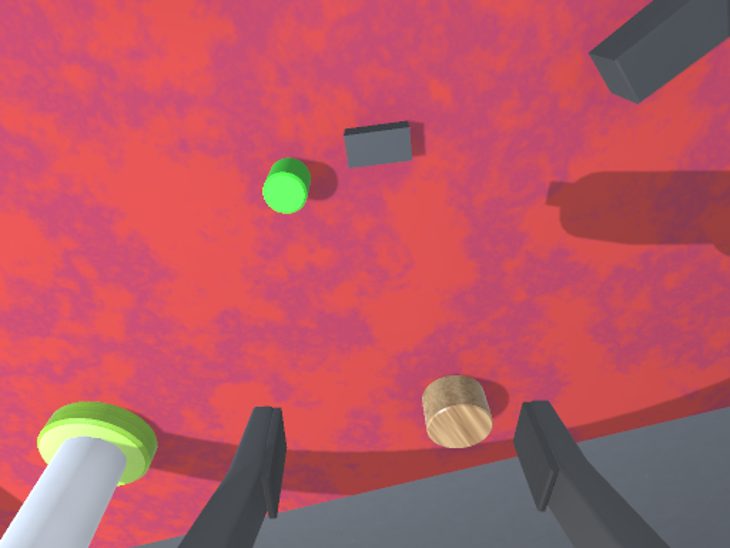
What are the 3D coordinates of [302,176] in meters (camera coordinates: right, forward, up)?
(-0.035, 0.253, 0.054)

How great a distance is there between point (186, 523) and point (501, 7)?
1.730 ft

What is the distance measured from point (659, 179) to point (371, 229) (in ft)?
0.585

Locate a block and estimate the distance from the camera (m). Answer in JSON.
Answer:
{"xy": [378, 144], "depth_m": 0.249}

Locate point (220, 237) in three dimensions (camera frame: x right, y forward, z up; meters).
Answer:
(-0.094, 0.293, 0.024)

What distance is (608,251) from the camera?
30.4 centimetres

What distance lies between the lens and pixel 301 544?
2259 mm

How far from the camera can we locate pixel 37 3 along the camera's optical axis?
222 mm

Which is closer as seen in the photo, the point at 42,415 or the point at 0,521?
the point at 42,415

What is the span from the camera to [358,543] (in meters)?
2.261

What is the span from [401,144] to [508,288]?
13.4 cm

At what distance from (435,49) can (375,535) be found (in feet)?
7.988

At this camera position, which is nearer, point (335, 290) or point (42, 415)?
point (335, 290)

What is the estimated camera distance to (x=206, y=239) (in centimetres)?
29.4

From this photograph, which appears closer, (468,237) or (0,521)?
(468,237)

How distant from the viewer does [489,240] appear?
298 millimetres

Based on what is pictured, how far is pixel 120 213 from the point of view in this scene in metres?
0.283

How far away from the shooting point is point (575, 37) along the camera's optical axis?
23.4 centimetres

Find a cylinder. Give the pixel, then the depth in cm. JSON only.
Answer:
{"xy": [287, 186], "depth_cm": 24.7}
